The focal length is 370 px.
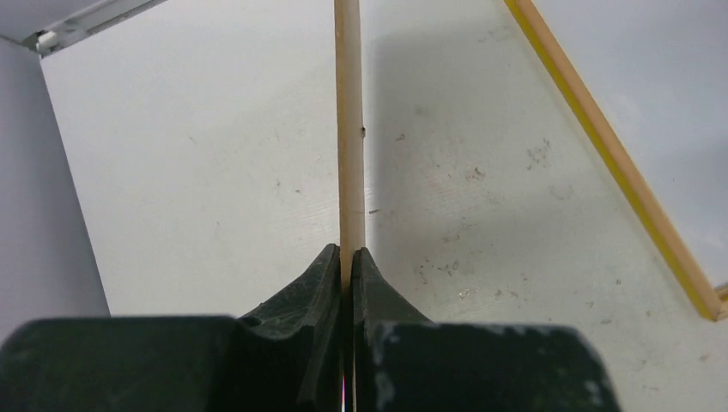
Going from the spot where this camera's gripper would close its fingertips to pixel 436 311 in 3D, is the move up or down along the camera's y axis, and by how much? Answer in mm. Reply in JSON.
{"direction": "down", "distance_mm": 99}

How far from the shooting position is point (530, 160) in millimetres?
409

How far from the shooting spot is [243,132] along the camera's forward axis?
0.473 meters

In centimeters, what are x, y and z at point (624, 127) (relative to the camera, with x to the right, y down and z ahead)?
(28.0, -8.9, 39.1)

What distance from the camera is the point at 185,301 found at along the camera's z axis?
48.9 centimetres

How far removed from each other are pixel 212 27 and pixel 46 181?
31.9 centimetres

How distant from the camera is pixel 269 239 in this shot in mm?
466

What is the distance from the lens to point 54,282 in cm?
48.7

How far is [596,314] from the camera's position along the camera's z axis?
39.6 centimetres

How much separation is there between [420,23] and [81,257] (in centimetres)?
55.0

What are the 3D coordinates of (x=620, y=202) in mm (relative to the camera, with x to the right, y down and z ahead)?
(276, -9, 392)

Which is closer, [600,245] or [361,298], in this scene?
[361,298]

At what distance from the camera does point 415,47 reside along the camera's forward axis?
43.2cm

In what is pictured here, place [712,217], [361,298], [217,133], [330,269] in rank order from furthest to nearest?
[217,133] > [712,217] > [330,269] > [361,298]

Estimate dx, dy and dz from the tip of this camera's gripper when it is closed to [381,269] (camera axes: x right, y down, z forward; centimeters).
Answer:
(2.8, 5.2, 29.1)

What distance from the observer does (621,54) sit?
39.2cm

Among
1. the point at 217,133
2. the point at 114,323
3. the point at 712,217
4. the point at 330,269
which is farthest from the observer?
the point at 217,133

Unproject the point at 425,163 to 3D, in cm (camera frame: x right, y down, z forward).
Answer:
(7.3, -5.5, 43.1)

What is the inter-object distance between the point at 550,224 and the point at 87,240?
1.987 ft

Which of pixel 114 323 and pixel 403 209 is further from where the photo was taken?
pixel 403 209

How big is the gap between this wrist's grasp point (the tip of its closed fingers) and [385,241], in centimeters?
29.2

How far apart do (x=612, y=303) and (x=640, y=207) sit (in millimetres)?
106

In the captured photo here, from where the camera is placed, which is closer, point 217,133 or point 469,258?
point 469,258

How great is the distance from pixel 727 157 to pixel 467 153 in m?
0.257

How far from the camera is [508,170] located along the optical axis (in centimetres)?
41.3

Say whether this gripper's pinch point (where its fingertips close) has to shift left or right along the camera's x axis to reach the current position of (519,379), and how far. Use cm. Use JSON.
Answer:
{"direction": "right", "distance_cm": 1.8}

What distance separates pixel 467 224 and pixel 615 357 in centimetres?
20.9
